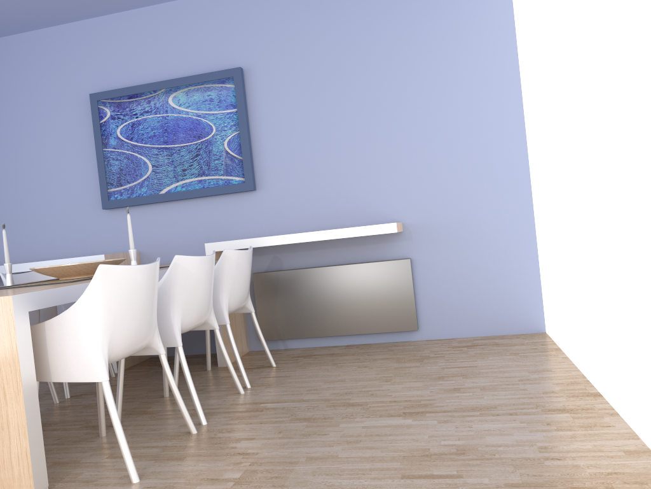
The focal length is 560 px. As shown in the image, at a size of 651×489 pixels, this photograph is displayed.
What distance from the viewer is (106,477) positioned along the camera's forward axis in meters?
2.10

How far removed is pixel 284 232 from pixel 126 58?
72.8 inches

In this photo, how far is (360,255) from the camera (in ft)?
13.3

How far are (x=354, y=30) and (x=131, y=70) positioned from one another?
69.3 inches

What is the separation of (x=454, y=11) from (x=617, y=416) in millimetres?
2815

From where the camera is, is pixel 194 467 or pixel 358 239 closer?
pixel 194 467

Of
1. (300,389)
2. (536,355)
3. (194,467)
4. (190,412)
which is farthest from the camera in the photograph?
(536,355)

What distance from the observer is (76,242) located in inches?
179

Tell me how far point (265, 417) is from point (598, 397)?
146 centimetres

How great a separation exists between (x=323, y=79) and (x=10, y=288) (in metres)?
2.47

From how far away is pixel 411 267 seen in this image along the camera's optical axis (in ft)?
12.8

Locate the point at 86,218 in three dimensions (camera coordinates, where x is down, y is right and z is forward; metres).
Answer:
(-0.21, -1.91, 4.51)

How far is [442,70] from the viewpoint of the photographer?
3.88m

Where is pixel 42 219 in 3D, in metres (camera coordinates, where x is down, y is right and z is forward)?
(-0.20, -2.31, 4.60)

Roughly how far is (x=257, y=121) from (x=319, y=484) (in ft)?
9.58

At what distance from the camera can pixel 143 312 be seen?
2.26 meters

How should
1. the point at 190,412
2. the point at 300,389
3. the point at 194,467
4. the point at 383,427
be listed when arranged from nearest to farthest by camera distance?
the point at 194,467
the point at 383,427
the point at 190,412
the point at 300,389

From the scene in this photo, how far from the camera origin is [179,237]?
4.34m

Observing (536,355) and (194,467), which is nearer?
(194,467)

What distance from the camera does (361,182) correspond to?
13.2ft

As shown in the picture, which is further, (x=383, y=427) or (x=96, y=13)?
(x=96, y=13)

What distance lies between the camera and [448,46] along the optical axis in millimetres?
3866

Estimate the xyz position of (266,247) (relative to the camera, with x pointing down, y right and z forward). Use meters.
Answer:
(0.02, -0.44, 4.20)
